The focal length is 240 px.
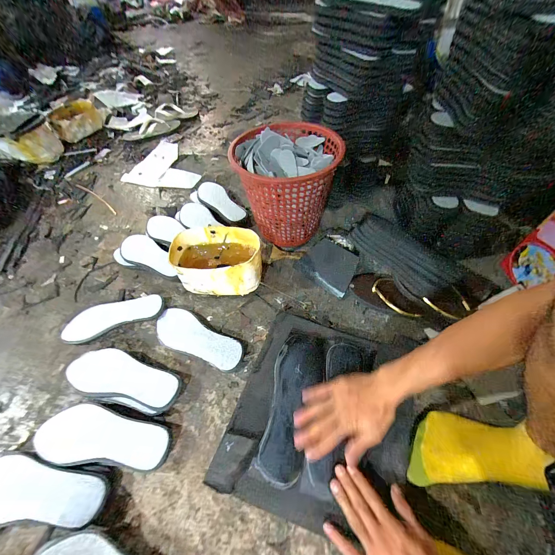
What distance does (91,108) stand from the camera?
104.4cm

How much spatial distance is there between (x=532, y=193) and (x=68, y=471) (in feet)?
3.331

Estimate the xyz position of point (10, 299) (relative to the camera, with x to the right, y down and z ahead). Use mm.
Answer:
(-676, 56, 618)

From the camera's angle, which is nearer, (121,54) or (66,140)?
(66,140)

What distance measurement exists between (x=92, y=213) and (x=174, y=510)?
85.2cm

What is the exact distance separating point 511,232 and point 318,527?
0.718m

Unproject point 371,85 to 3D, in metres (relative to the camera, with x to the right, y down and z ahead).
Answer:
(0.208, -0.424, 0.538)

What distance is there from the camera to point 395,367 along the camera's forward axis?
0.402 metres

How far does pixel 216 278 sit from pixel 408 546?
1.680 ft

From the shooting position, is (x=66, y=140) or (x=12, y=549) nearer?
(x=12, y=549)

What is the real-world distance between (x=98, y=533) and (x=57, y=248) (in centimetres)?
70.9

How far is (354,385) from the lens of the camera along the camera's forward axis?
0.432 meters

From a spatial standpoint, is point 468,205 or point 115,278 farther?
point 115,278

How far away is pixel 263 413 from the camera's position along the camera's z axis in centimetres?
44.8

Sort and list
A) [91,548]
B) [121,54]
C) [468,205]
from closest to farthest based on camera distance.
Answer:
[91,548] < [468,205] < [121,54]

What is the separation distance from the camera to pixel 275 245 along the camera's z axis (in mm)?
699

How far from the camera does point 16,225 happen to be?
0.769 m

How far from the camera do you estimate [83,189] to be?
2.871 feet

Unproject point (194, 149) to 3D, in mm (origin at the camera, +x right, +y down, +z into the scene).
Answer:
(-357, -548, 1045)

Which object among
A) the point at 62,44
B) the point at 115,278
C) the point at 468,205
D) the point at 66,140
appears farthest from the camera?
the point at 62,44

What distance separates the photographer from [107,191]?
876 millimetres

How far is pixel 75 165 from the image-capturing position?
958 mm

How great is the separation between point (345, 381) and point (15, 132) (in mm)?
1334
